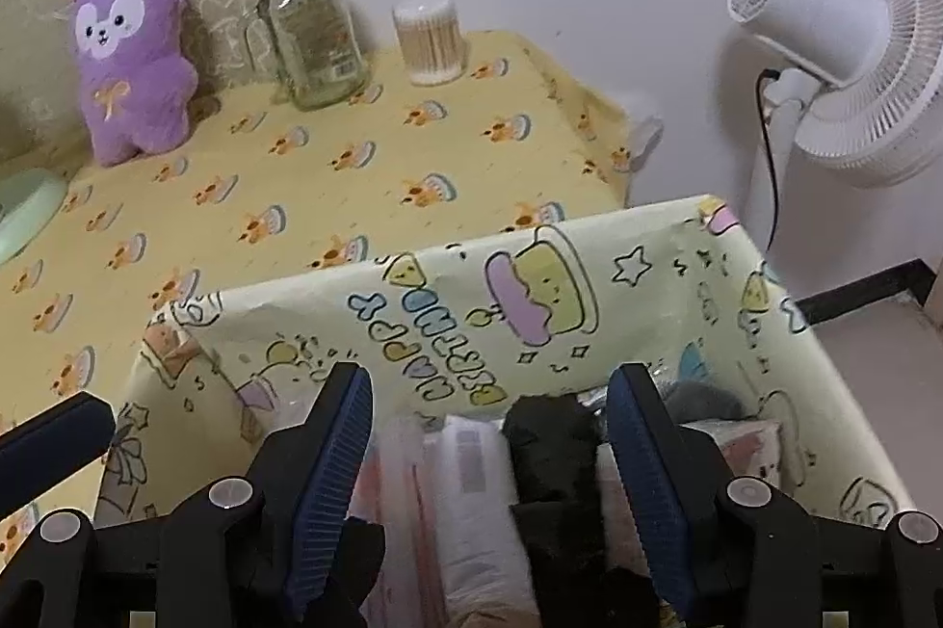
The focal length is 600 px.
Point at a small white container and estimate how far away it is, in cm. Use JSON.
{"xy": [432, 44], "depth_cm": 50.5}
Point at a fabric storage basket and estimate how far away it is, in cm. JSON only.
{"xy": [458, 327], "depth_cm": 19.4}
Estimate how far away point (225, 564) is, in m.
0.062
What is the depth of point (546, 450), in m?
0.157
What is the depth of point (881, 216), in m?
0.936
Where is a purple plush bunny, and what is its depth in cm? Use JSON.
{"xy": [137, 79], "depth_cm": 47.4}
